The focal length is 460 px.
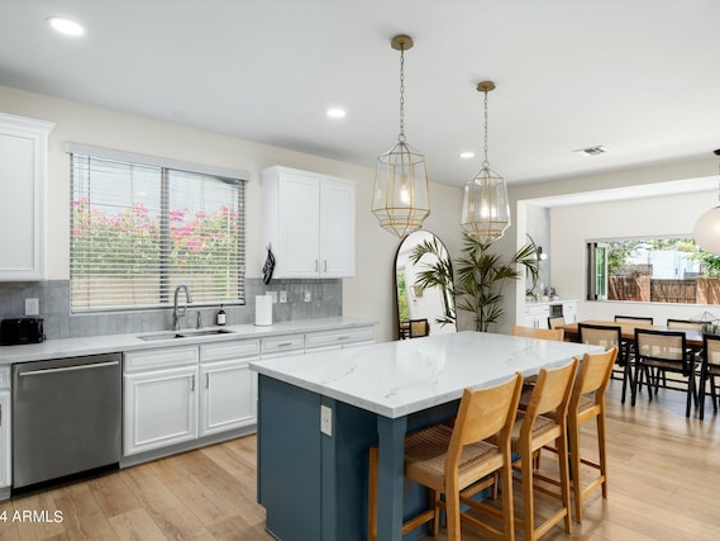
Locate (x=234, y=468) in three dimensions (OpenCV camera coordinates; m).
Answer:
(-0.89, 1.40, 3.27)

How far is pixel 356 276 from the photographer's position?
5271 millimetres

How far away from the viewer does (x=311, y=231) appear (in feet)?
14.7

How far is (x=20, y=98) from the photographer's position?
10.6 ft

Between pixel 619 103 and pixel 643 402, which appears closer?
pixel 619 103

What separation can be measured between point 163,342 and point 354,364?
1620 mm

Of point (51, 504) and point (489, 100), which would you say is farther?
point (489, 100)

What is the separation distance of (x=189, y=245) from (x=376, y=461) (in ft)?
9.09

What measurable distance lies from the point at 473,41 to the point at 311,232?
2.46 meters

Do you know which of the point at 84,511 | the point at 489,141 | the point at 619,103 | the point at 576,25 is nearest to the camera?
the point at 576,25

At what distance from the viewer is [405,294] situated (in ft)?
18.8

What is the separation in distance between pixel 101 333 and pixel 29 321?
20.8 inches

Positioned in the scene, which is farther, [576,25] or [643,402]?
[643,402]

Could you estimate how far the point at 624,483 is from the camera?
295 centimetres

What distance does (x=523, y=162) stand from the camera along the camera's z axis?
196 inches

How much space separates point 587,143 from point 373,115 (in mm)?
2113

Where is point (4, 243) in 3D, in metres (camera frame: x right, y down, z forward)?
(-2.20, -0.16, 2.90)

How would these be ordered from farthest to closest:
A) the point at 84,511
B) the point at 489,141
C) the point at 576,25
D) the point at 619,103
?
the point at 489,141 > the point at 619,103 > the point at 84,511 > the point at 576,25

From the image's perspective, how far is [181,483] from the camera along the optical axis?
305 cm

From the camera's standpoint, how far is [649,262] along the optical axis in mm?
7699

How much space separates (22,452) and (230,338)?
1438mm

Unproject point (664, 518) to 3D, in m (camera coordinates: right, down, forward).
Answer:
(1.73, 1.40, 2.51)

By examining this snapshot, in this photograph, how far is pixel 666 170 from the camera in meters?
4.86
